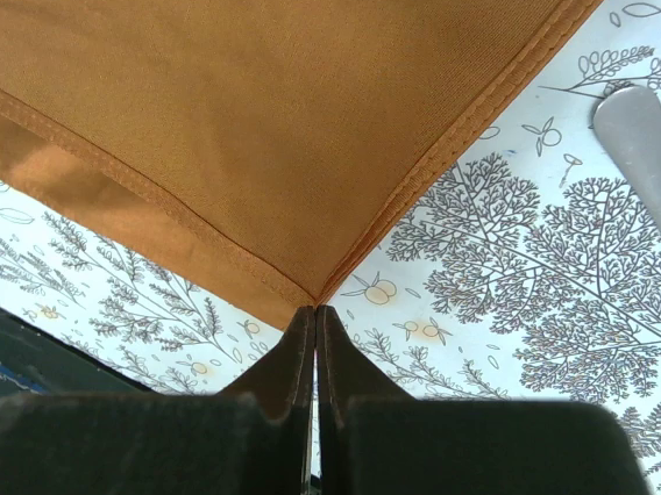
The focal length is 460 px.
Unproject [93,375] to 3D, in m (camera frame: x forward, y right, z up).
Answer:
(0.294, -0.156, -0.085)

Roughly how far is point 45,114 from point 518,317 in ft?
0.67

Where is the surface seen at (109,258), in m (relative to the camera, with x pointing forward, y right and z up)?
(0.227, -0.111, -0.006)

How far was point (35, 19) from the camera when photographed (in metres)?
0.15

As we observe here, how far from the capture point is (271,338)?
235 mm

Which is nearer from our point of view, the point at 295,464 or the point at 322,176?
the point at 295,464

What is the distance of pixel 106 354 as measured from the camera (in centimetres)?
27.7

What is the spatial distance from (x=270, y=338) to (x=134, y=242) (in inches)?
3.22

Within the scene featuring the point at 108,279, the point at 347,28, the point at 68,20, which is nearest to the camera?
the point at 347,28

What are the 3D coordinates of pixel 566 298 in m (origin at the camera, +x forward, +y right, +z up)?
(0.183, 0.094, -0.020)

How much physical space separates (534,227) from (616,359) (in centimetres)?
7.6

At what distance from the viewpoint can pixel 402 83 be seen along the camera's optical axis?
137 mm

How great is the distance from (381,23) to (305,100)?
0.105 ft

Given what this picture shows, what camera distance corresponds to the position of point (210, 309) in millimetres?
232

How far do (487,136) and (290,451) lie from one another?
0.13 metres

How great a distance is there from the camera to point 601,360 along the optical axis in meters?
0.20

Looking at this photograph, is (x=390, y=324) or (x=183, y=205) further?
(x=390, y=324)

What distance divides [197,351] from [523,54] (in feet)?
0.70

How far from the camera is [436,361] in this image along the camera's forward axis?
21.8cm

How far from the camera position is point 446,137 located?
0.14 meters

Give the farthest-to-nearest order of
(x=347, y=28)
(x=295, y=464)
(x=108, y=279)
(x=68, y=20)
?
(x=108, y=279)
(x=68, y=20)
(x=347, y=28)
(x=295, y=464)

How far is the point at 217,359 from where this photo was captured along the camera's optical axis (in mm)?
255

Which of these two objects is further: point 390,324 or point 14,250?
point 14,250
